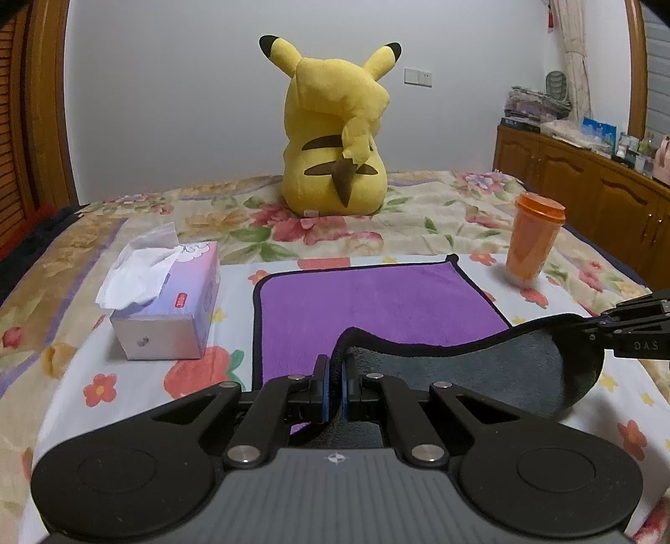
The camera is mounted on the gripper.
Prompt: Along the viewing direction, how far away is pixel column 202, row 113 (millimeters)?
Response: 1273

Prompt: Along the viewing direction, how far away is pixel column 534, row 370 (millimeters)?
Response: 204

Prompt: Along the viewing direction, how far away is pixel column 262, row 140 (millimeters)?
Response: 1428

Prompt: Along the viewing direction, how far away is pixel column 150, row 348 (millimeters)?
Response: 261

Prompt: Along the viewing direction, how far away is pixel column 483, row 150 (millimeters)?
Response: 1681

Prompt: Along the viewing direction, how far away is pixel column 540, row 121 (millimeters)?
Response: 1290

